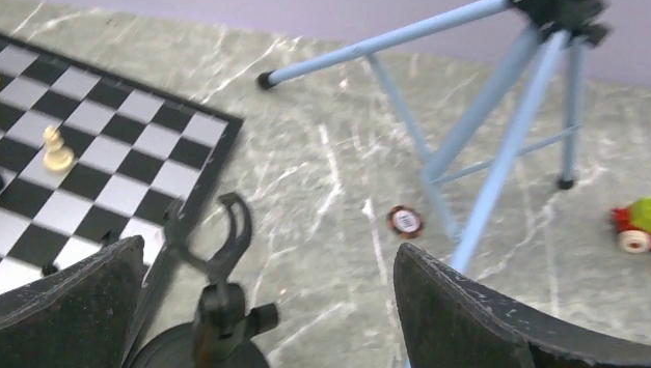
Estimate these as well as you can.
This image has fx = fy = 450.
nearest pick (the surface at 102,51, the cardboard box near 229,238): Not in the image.
pixel of the mic stand: 206,360
